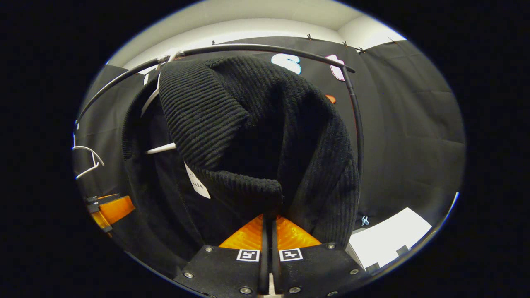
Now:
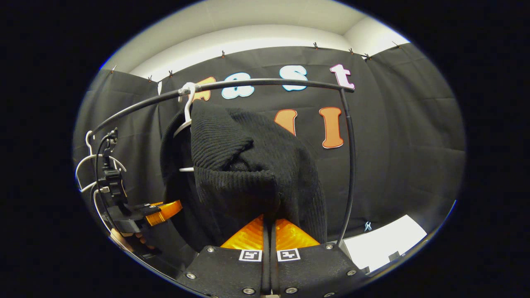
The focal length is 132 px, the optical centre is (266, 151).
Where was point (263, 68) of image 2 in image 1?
[254, 55]
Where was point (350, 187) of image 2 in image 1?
[358, 177]
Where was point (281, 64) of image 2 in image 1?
[273, 52]
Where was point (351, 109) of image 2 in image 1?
[346, 99]
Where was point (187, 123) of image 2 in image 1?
[159, 91]
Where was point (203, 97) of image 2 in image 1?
hidden
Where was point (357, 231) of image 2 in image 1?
[354, 226]
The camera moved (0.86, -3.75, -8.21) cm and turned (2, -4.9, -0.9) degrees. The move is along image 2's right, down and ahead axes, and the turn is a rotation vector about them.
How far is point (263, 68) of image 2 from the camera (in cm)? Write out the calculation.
Match in image 1: (254, 55)
Lens distortion: too large to triangulate
Depth by eye: about 86.0 cm
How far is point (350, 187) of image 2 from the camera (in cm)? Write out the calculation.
Match in image 1: (358, 177)
Lens distortion: too large to triangulate
Depth by eye: about 36.6 cm
